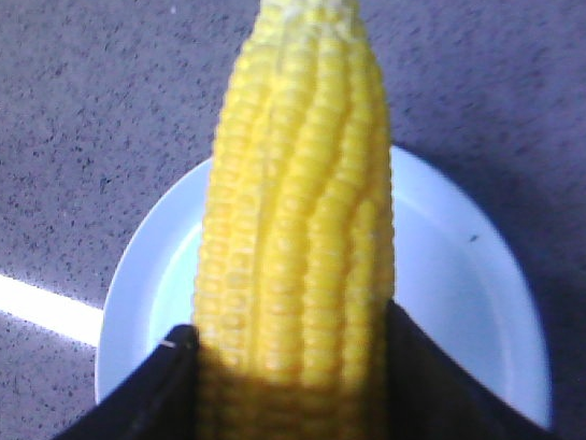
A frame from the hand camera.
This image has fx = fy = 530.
Input: how far behind pixel (x=444, y=302), depth-wise, is pixel (x=194, y=30)?
Output: Roughly 0.094m.
Input: Depth check: which is nearer the camera, pixel (x=583, y=405) or pixel (x=183, y=103)?
Output: pixel (x=583, y=405)
Input: Roughly how far is pixel (x=33, y=433) from pixel (x=444, y=302) in the actual scene?
Output: I'd say 0.215m.
Input: Estimate how far from the lens pixel (x=33, y=433) is.
Output: It's about 0.269m away.
Input: What's the range from the camera to pixel (x=306, y=124)?
Output: 0.099m, roughly.
Input: Find the real distance, not the image one, between pixel (x=365, y=210) and pixel (x=306, y=124).
Output: Around 0.019m.
